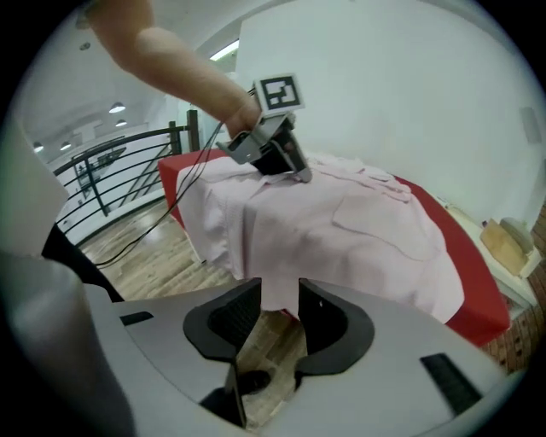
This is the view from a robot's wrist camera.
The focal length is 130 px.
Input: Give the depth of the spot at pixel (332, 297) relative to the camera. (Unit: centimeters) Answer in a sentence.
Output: I'd say 6.8 cm.
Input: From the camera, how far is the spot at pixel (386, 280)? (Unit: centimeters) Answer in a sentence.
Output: The depth is 10.0 cm.
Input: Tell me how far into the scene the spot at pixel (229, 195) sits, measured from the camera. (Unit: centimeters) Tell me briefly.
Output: 20.0 cm, roughly.
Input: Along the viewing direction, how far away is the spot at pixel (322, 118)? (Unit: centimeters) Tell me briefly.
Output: Looks like 68.2 cm.
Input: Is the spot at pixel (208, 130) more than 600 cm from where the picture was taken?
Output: nope
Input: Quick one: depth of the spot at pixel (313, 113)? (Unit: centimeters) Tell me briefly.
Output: 69.7 cm, roughly.
